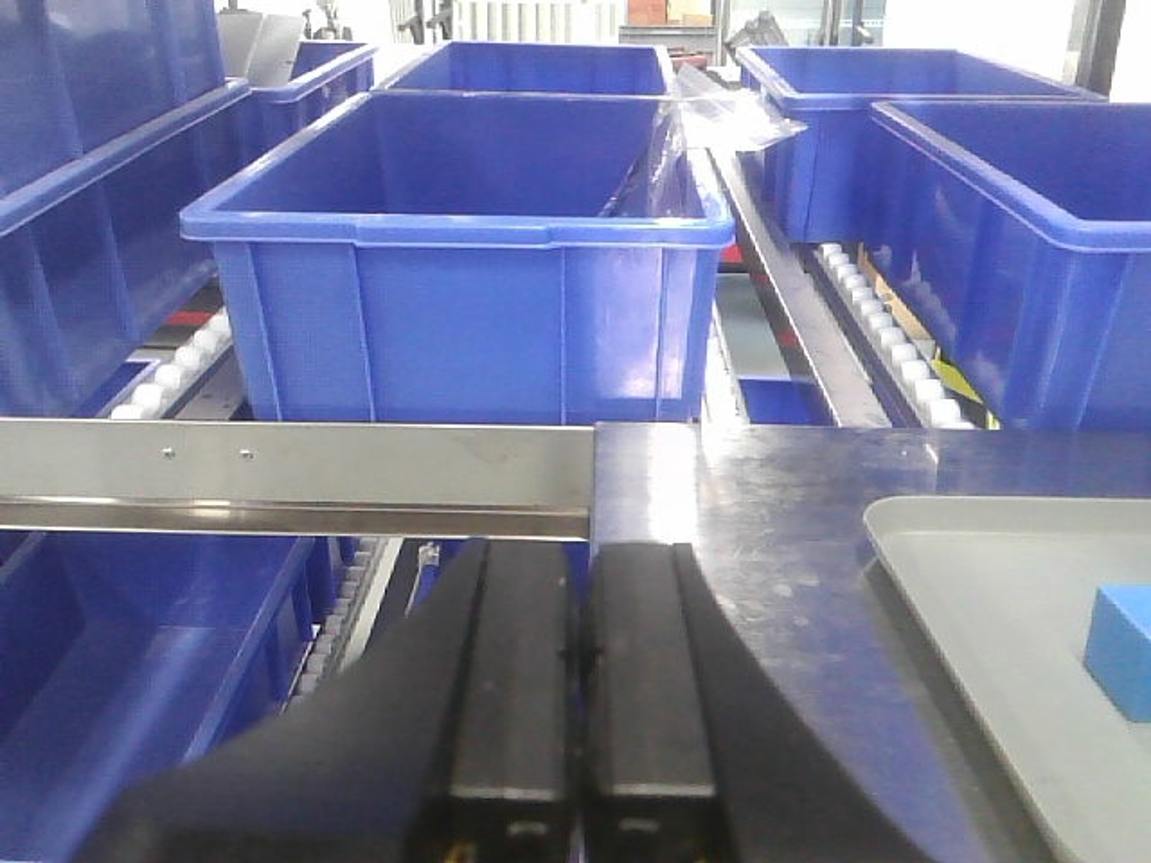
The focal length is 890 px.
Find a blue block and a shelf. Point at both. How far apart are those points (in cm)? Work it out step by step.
Blue block: pixel (1124, 653), depth ≈ 31.4 cm
Shelf: pixel (290, 471), depth ≈ 62.0 cm
Difference across the image ≈ 38.3 cm
Depth difference = 62.0 - 31.4 = 30.6 cm
Distance = sqrt(difference across the image^2 + depth difference^2) = sqrt(38.3^2 + 30.6^2) = 49.0 cm
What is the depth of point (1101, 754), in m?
0.304
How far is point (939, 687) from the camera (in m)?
0.338
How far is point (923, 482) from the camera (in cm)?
49.0
